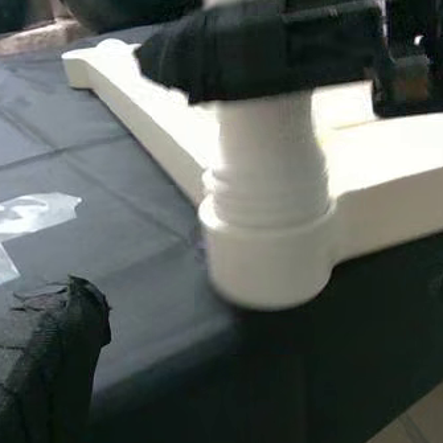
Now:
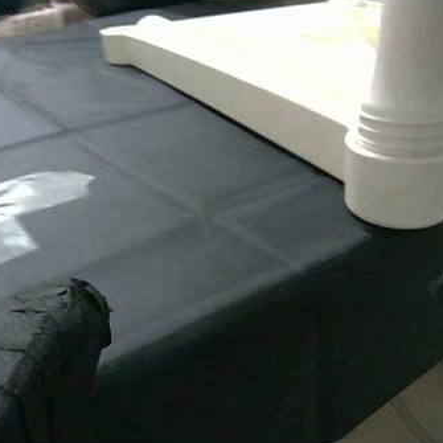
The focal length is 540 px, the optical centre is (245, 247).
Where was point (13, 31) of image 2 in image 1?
[17, 48]
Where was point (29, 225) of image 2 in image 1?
[14, 251]
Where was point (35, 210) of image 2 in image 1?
[20, 235]
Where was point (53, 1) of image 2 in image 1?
[57, 18]
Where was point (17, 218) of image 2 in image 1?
[3, 244]
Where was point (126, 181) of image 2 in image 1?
[115, 204]
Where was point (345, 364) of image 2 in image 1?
[336, 392]
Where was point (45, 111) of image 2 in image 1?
[39, 131]
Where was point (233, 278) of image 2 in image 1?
[216, 306]
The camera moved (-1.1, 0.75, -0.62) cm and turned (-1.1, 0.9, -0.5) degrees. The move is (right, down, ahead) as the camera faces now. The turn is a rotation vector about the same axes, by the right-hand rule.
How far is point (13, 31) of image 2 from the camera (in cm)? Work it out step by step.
Match in image 1: (17, 48)
Lens distortion: small
With the camera's turn undone = (17, 48) rotated by (1.1, -0.9, 0.5) degrees = (7, 33)
Shift in x = 7 - 13 = -6 px, too small to triangulate
Depth ≈ 122.3 cm
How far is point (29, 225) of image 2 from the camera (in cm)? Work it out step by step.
Match in image 1: (14, 251)
Lens distortion: small
With the camera's turn undone = (14, 251) rotated by (1.1, -0.9, 0.5) degrees = (4, 239)
Shift in x = 4 - 29 = -25 px
Pixels from centre = 4 - 245 = -241 px
Depth = (focal length · move right - pixels from centre · move ahead) / shift = (540 · (-1.1) - (-241) · (-0.62)) / (-25) = (-594 - 149.42) / (-25) = -743.42 / (-25) = 29.7 cm
